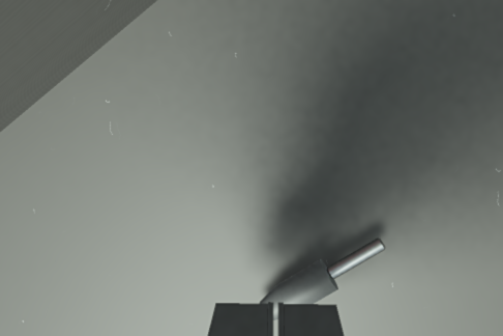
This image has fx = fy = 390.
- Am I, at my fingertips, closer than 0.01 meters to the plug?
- no
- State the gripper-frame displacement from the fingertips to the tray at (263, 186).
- left 0.004 meters, up 0.025 meters and forward 0.037 meters
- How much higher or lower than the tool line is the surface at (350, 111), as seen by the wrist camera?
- up 0.047 meters
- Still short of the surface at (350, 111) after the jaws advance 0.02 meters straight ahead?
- yes
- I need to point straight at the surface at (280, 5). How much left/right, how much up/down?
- right 0.001 meters and up 0.076 meters
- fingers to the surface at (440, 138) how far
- 0.071 meters
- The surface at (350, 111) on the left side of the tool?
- no
